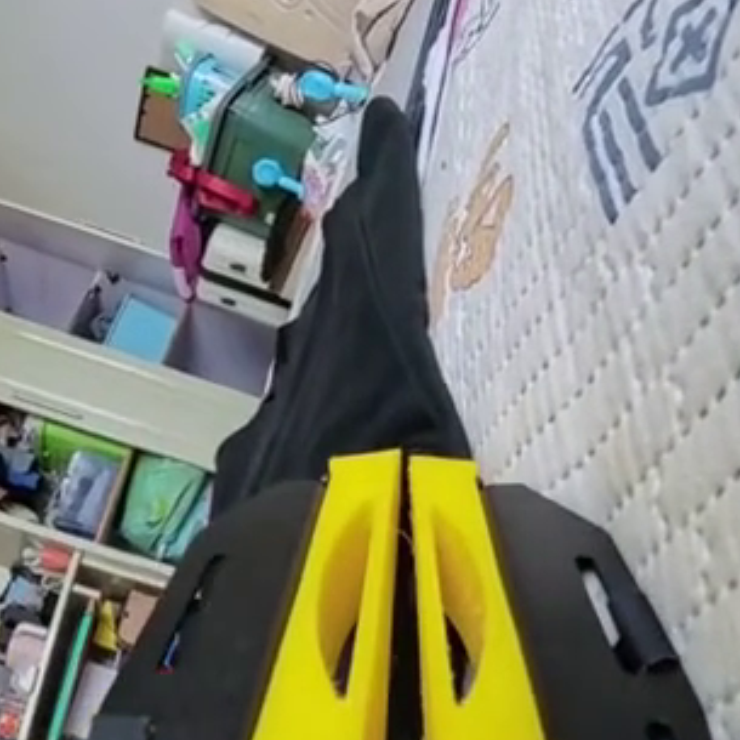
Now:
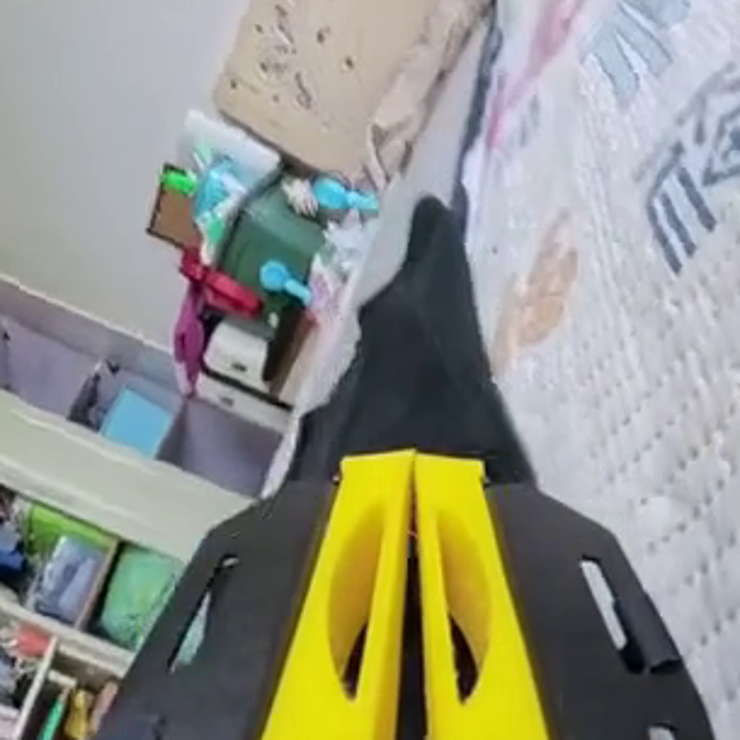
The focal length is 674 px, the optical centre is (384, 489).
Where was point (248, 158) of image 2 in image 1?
[231, 54]
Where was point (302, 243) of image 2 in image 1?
[293, 138]
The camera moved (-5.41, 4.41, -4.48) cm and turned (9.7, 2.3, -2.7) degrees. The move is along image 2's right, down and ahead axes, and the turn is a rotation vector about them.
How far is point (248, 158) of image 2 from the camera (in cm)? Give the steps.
Same point in image 1: (231, 54)
Lens distortion: too large to triangulate
Depth by eye ≈ 243.3 cm
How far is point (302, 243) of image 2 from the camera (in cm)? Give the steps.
Same point in image 1: (293, 138)
Lens distortion: too large to triangulate
Depth by eye ≈ 236.5 cm
